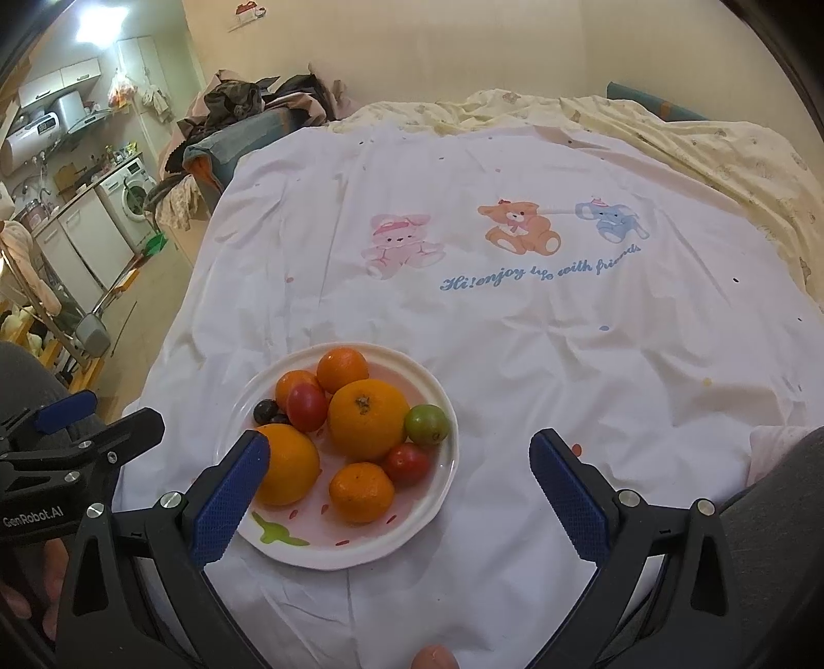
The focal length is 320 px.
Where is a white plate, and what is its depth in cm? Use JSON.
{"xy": [330, 551], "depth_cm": 17.5}
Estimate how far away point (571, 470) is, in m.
0.078
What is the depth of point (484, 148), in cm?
61.4
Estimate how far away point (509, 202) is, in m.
0.442
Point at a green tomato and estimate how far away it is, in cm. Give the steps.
Pixel: (426, 423)
Opposite edges: (404, 429), (451, 422)
Size in the image = sqrt((451 - 404)^2 + (429 - 422)^2) = 48 px
Physical size: about 3.3 cm
Depth = focal length * physical size / size in the image = 320 * 3.3 / 48 = 22.0 cm
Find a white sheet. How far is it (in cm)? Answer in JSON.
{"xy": [515, 319], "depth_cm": 30.0}
